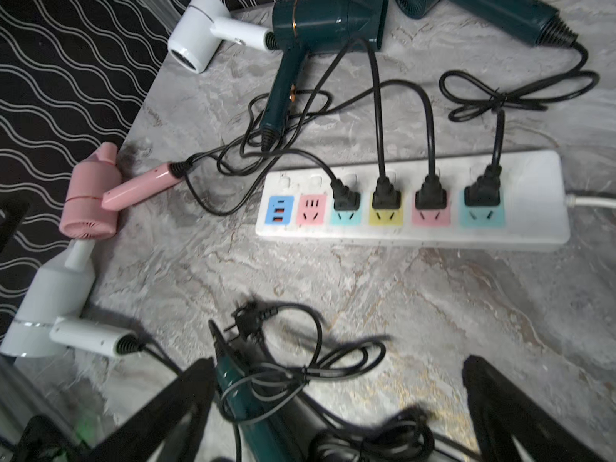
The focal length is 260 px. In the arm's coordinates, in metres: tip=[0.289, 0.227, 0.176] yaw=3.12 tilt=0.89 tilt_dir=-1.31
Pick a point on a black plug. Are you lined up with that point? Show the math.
Black plug: at (431, 195)
Where the gripper would land, going straight down: (406, 352)
Gap right in the image ≈ 0.038 m
Gap up in the image ≈ 0.122 m
Image right, in the arm's axes = (cos(yaw), sin(yaw)) = (cos(3.12), sin(3.12)) = (-1.000, 0.022)
Image up, in the arm's axes = (-sin(yaw), cos(yaw)) = (-0.022, -1.000)
Move = gap right × image right + gap up × image up = 0.038 × (-1.000, 0.022) + 0.122 × (-0.022, -1.000) = (-0.041, -0.121) m
Target = tip + move = (0.289, 0.227) + (-0.041, -0.121) = (0.248, 0.106) m
Distance to move = √((-0.041)² + (-0.121)²) = 0.128 m
Lined up (within 0.02 m)? 0.128 ≥ 0.02, so no
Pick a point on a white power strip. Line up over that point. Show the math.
White power strip: at (298, 217)
Where the gripper would land, going straight down: (406, 352)
Gap right in the image ≈ -0.105 m
Gap up in the image ≈ 0.129 m
Image right, in the arm's axes = (cos(yaw), sin(yaw)) = (cos(3.12), sin(3.12)) = (-1.000, 0.022)
Image up, in the arm's axes = (-sin(yaw), cos(yaw)) = (-0.022, -1.000)
Move = gap right × image right + gap up × image up = -0.105 × (-1.000, 0.022) + 0.129 × (-0.022, -1.000) = (0.102, -0.131) m
Target = tip + move = (0.289, 0.227) + (0.102, -0.131) = (0.391, 0.096) m
Distance to move = √(0.102² + (-0.131)²) = 0.166 m
Lined up already (within 0.02 m)? 0.166 ≥ 0.02, so no
